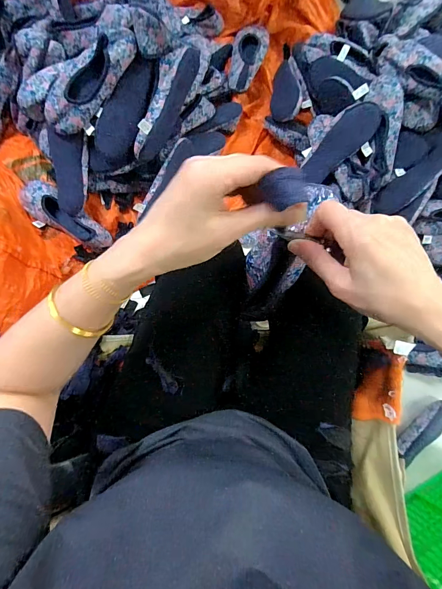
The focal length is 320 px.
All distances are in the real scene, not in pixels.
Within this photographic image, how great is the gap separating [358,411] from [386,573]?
31.0cm

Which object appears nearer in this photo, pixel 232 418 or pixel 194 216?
pixel 194 216

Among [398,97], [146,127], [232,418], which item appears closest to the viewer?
[232,418]

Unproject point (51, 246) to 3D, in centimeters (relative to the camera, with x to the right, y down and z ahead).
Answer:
(-43.4, -12.3, 80.7)

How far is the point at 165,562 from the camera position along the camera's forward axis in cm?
20.1

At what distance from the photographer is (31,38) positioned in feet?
2.389

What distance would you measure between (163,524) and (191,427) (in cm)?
19.3

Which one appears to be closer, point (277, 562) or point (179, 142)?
point (277, 562)

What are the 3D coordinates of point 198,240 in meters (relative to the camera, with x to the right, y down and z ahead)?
(-0.016, -0.038, 0.221)

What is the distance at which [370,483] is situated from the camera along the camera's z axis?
0.474m

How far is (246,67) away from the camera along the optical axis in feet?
2.934

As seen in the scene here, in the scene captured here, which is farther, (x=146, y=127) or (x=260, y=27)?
(x=260, y=27)

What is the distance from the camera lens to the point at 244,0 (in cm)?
98.5

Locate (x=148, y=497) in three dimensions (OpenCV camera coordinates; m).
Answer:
(-0.059, 0.164, 0.254)

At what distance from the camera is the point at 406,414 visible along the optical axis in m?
0.909

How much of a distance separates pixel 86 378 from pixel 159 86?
640 millimetres

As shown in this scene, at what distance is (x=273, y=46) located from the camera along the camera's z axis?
1040 mm

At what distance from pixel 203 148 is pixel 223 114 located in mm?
153

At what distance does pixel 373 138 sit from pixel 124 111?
2.045ft

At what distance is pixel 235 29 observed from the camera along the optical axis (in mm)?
1024

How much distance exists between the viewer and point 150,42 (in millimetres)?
657

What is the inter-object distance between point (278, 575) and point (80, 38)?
1.098 meters

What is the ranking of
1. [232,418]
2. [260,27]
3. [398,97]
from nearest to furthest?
[232,418]
[398,97]
[260,27]
